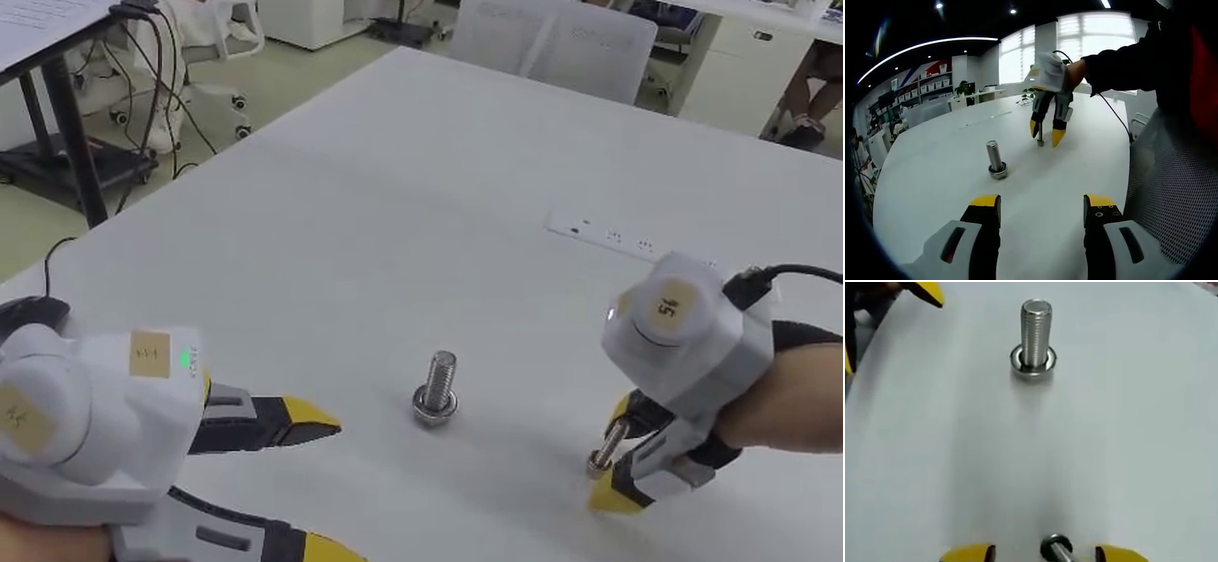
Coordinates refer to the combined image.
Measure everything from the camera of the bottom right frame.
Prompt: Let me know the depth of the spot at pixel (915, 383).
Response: Roughly 17.4 centimeters from the viewpoint.

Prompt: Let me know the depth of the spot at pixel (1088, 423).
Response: Roughly 15.8 centimeters from the viewpoint.

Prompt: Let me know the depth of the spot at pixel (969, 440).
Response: Roughly 15.1 centimeters from the viewpoint.

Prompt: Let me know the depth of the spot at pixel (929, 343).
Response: Roughly 19.5 centimeters from the viewpoint.

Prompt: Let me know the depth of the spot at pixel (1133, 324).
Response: Roughly 21.4 centimeters from the viewpoint.

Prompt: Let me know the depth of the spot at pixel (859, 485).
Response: Roughly 13.5 centimeters from the viewpoint.

